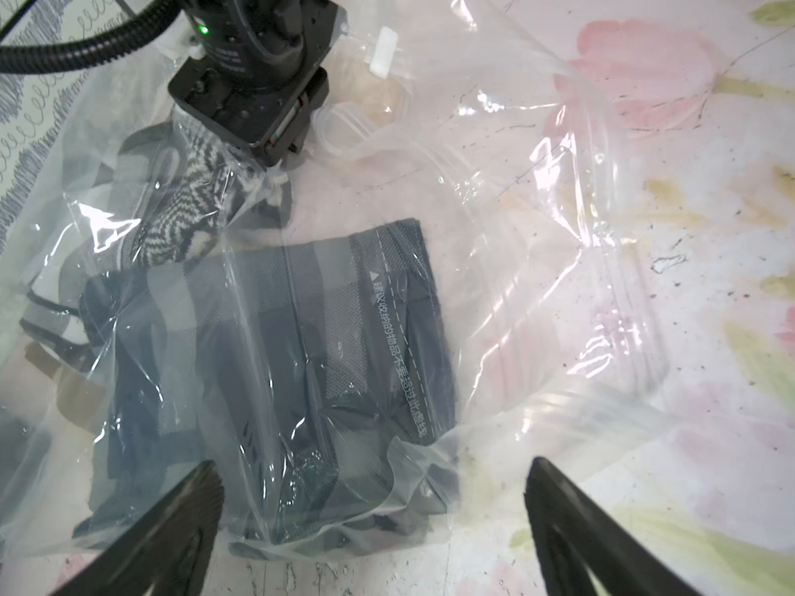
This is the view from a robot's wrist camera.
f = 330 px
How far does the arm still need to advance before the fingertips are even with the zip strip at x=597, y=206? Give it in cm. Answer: Around 16.5 centimeters
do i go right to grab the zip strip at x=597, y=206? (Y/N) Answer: Y
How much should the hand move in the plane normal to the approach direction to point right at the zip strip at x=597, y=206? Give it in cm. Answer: 15.2 centimeters to the right / 3.3 centimeters up
